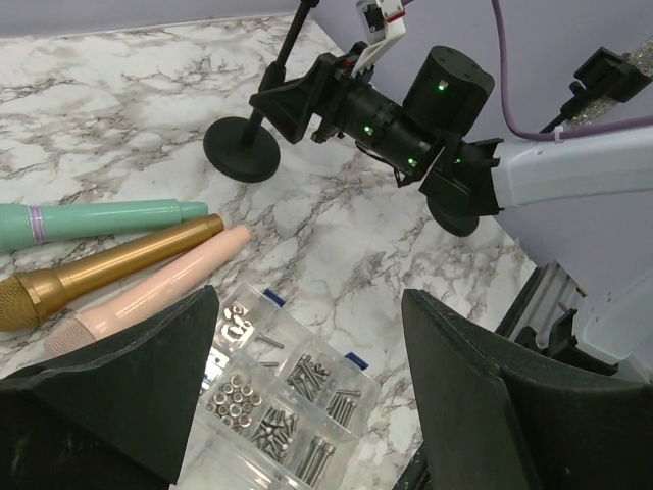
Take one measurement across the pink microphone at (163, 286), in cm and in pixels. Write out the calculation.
Real size ≈ 23.0 cm
Opposite edges: (46, 351), (249, 239)
Size in pixels = √((249 - 46)² + (351 - 239)²) = 232 px
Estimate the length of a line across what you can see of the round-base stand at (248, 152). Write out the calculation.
Real size ≈ 10.6 cm
Opposite edges: (206, 133), (278, 167)
Size in pixels = √((278 - 206)² + (167 - 133)²) = 80 px
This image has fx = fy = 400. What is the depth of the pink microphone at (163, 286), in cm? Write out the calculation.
Distance from the camera = focal length × real size / size in pixels = 400 × 23.0 / 232 = 39.7 cm
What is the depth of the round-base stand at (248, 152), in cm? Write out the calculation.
Distance from the camera = focal length × real size / size in pixels = 400 × 10.6 / 80 = 53.0 cm
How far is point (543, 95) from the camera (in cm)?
67.7
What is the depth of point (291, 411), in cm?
41.9
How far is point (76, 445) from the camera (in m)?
0.065
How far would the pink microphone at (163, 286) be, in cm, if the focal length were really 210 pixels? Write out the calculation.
Distance from the camera = focal length × real size / size in pixels = 210 × 23.0 / 232 = 20.8 cm
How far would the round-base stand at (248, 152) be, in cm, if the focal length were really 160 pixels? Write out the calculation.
Distance from the camera = focal length × real size / size in pixels = 160 × 10.6 / 80 = 21.2 cm
